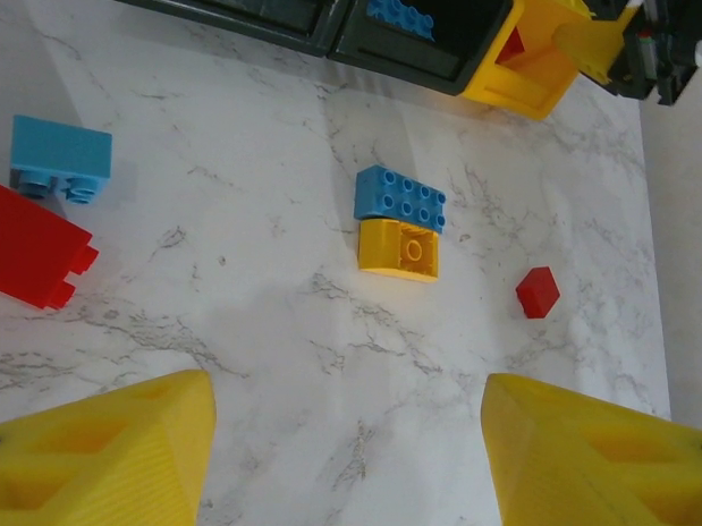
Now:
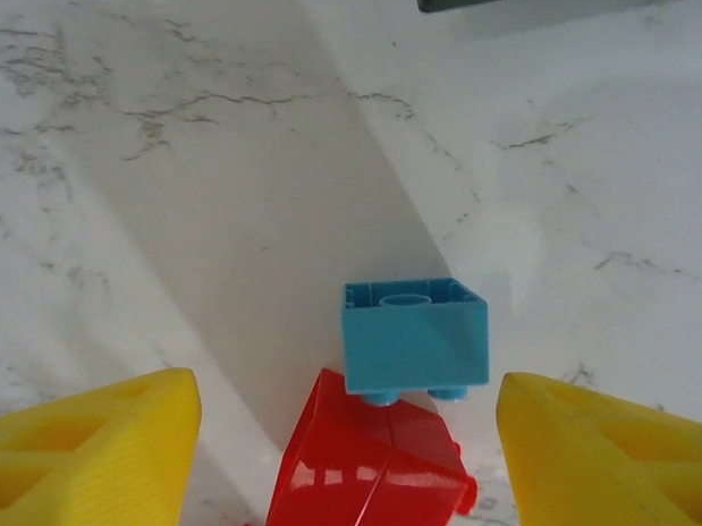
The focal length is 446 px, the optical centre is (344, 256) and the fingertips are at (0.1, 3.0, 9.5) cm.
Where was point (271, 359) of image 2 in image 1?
out of view
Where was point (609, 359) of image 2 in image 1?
[194, 226]
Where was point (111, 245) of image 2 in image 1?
out of view
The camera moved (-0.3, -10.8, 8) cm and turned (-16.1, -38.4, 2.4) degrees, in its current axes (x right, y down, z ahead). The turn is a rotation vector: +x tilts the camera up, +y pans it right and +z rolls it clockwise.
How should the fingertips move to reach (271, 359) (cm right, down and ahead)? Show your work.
Match in image 1: out of view, so can't triangulate
Depth ≈ 12.9 cm
Right of the camera = (x - centre x) × depth / focal length = (271 - 344) × 12.9 / 446 = -2.1 cm
Down from the camera = (y - centre y) × depth / focal length = (359 - 256) × 12.9 / 446 = 3.0 cm
Offset = (right, down, depth) - fingertips = (-2.1, 3.0, 12.9) - (0.1, 3.0, 9.5) = (-2.2, 0.0, 3.4) cm
Between the fingers? no
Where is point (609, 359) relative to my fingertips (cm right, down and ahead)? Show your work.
Match in image 1: (194, 226)
Lens distortion: small
Without the rotation = (194, 226) rotated by (16.1, 38.4, -2.4) degrees = (503, 89)
Disparity in y = 89 - 359 = -270 px
Pixels from centre = 89 - 256 = -167 px
Depth = (focal length × move down - pixels from centre × move ahead) / disparity = (446 × (-10.8) - (-167) × 8) / (-270) = (-4816.8 - (-1336)) / (-270) = -3480.8 / (-270) = 12.9 cm
Right of the camera = (x - centre x) × depth / focal length = (609 - 344) × 12.9 / 446 = 7.7 cm
Down from the camera = (y - centre y) × depth / focal length = (359 - 256) × 12.9 / 446 = 3.0 cm
Offset = (right, down, depth) - fingertips = (7.7, 3.0, 12.9) - (0.1, 3.0, 9.5) = (7.6, 0.0, 3.4) cm
Between the fingers? no
